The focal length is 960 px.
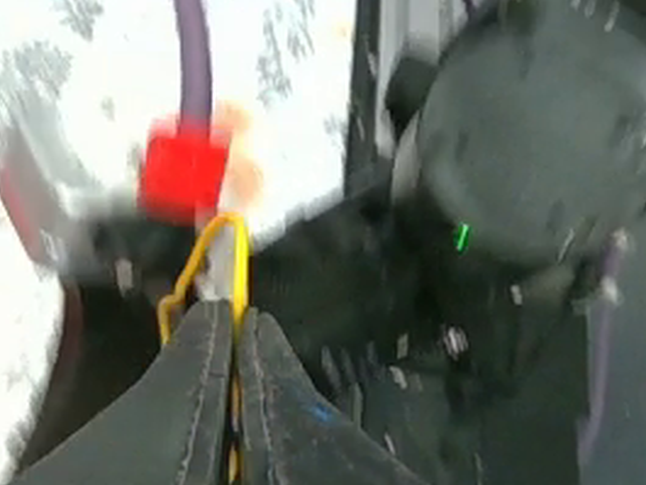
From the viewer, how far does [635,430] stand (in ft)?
1.77

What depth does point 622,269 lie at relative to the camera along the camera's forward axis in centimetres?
58.4

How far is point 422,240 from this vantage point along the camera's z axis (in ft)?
0.86

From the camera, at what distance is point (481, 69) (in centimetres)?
23.6

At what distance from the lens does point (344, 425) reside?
9.8 centimetres

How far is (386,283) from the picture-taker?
293 millimetres

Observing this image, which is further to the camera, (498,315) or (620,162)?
(498,315)

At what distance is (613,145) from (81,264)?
0.420 ft

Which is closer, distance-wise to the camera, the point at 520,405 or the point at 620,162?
the point at 620,162

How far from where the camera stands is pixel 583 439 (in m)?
0.53

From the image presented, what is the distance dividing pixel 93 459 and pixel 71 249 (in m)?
0.13

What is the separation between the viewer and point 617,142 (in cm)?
23.3

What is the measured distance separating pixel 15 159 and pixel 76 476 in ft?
0.54

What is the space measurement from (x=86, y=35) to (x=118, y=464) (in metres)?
0.51

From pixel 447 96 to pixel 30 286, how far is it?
12.53 inches

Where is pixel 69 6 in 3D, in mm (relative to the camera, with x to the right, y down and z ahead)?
(-154, -144, 567)

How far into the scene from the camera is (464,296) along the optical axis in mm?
280

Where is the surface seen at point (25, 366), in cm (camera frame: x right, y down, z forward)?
(-14.9, 6.2, 46.9)

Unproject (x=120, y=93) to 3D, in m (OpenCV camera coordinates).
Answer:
(-0.119, -0.087, 0.550)

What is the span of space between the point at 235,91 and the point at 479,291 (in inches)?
13.16
